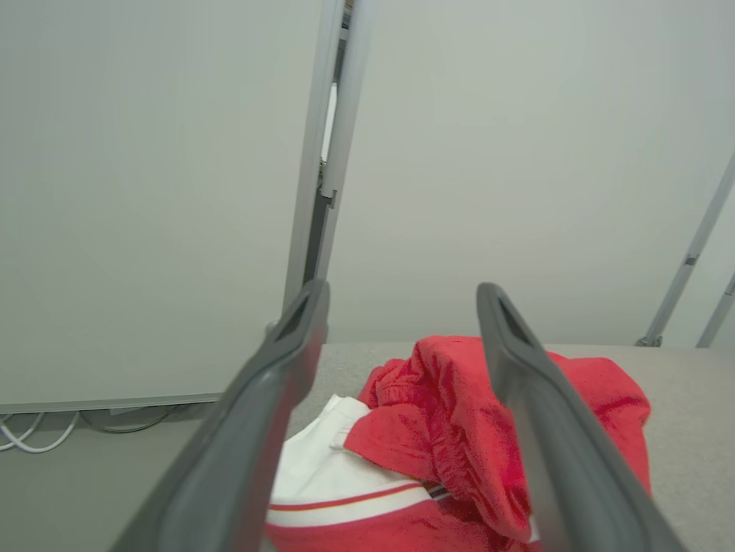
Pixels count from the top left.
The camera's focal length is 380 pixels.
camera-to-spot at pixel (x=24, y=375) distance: 64 cm.
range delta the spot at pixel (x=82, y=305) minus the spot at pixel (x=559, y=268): -27 cm.
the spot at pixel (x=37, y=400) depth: 66 cm.
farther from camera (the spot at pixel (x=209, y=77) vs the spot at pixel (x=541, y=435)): The spot at pixel (x=209, y=77).
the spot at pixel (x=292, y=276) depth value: 71 cm.
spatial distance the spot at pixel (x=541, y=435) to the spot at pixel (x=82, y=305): 73 cm.
